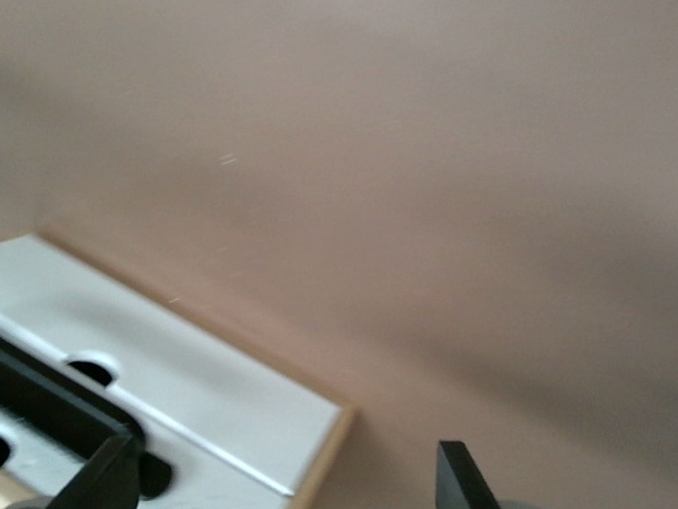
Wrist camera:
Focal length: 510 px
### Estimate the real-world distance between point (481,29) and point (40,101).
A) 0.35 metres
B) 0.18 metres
A

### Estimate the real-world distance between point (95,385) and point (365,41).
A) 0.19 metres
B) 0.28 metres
B

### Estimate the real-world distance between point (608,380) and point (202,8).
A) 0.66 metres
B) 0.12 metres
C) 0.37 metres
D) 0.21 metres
C

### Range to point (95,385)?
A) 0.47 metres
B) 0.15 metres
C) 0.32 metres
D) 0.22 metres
C

